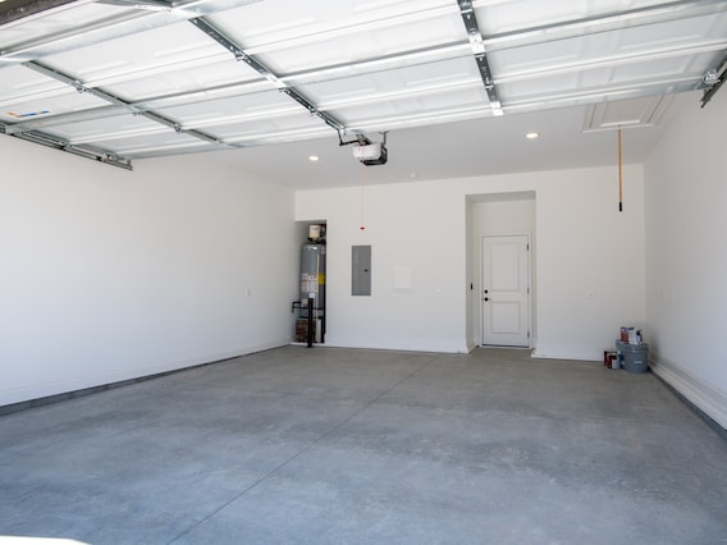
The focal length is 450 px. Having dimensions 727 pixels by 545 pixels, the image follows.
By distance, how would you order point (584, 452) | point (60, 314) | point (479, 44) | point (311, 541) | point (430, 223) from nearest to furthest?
point (311, 541), point (479, 44), point (584, 452), point (60, 314), point (430, 223)

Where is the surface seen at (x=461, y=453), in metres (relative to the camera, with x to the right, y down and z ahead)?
(0.70, 1.28, 3.16)

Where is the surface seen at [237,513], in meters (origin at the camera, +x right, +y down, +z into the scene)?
(-0.65, 1.25, 2.36)

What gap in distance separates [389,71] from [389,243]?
5252 mm

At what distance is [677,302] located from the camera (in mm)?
4944

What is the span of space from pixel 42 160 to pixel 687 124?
6.56 m

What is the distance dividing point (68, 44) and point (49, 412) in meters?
3.37

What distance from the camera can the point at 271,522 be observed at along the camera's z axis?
2264mm

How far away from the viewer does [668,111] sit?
4700 mm

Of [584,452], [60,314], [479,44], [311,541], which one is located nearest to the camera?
[311,541]

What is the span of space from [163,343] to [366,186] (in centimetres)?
436

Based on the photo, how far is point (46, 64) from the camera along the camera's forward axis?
3.04 meters

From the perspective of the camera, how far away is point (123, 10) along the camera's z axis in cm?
241

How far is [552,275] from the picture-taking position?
7085 millimetres

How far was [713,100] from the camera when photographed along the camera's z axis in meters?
3.75

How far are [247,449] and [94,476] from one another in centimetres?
94

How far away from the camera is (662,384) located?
5179 mm

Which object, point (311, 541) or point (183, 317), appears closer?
point (311, 541)

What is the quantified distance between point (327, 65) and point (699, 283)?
3.95 m

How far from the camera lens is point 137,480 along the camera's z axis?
2.77 m

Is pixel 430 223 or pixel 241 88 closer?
pixel 241 88

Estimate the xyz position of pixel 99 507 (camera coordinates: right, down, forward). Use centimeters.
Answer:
(-140, 125, 244)

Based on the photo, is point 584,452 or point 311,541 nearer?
point 311,541
